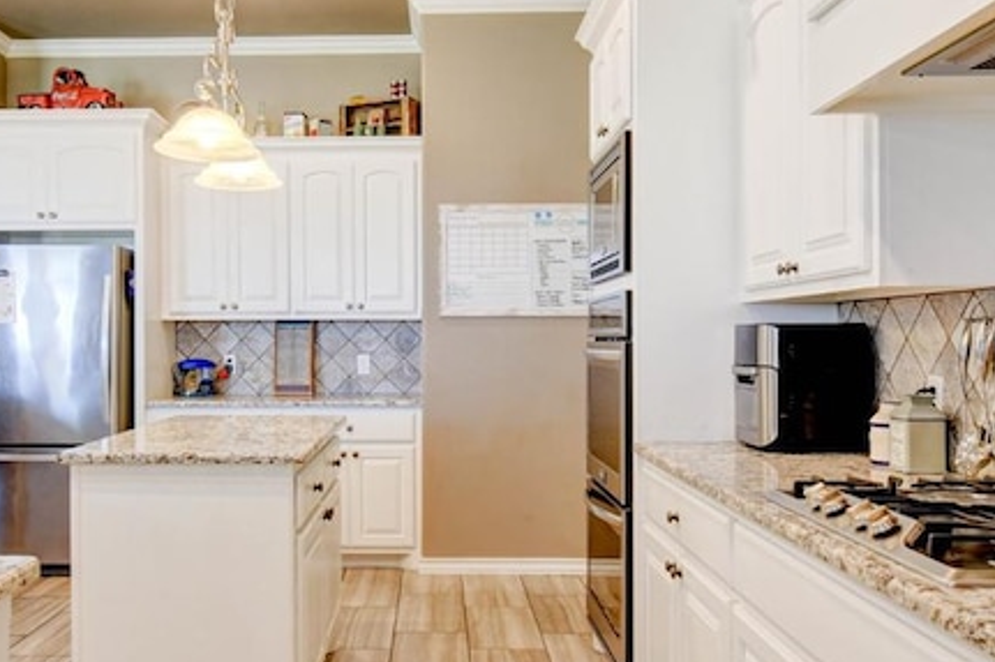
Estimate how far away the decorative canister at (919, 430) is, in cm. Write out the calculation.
Edge pixels: (919, 392), (919, 478)
Actual size ≈ 18.7 cm
Size in the image = 478 - 392 = 86 px
Focal length ≈ 940 px
Depth = focal length * actual size / size in the image = 940 * 18.7 / 86 = 204.4 cm
